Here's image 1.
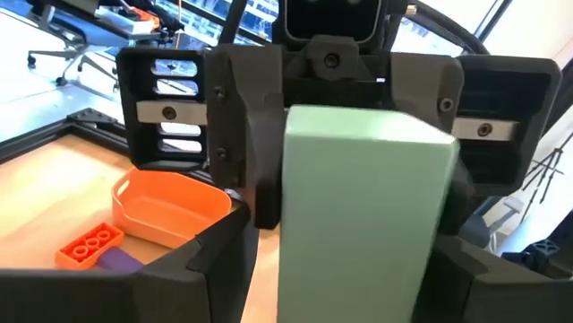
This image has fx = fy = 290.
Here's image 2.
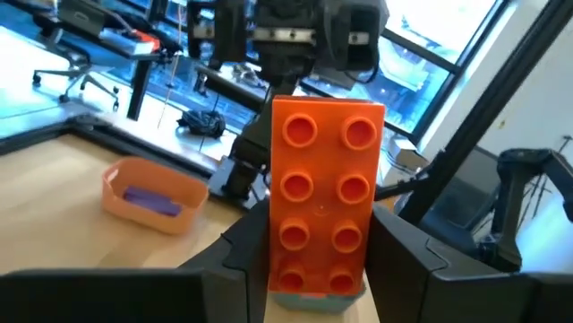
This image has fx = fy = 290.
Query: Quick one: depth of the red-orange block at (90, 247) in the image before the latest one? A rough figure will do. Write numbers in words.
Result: thirty-four centimetres
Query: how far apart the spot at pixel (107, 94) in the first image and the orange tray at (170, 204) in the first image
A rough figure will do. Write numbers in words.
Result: two hundred sixty-three centimetres
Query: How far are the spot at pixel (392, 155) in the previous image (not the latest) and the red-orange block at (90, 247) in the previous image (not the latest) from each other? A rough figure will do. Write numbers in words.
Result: thirty-nine centimetres
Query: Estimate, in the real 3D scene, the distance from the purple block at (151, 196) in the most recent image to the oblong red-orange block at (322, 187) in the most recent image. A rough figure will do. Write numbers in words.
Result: fifty centimetres
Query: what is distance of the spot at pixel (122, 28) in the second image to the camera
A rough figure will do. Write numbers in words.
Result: one hundred seventy-five centimetres
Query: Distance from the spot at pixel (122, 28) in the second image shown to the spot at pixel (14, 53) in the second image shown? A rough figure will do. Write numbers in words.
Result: two hundred twelve centimetres
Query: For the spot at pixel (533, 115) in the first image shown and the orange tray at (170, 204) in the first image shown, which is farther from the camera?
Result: the orange tray at (170, 204) in the first image shown
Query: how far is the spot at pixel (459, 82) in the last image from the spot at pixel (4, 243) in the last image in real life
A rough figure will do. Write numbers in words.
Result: three hundred sixty-four centimetres
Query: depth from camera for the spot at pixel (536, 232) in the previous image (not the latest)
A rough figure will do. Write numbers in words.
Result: two hundred eighty-two centimetres
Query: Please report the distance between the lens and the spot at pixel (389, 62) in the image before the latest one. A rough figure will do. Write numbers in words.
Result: fourteen centimetres
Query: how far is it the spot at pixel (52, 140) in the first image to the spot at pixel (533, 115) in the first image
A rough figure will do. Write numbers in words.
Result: sixty-four centimetres
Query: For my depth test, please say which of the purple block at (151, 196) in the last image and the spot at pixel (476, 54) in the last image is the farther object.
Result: the spot at pixel (476, 54) in the last image
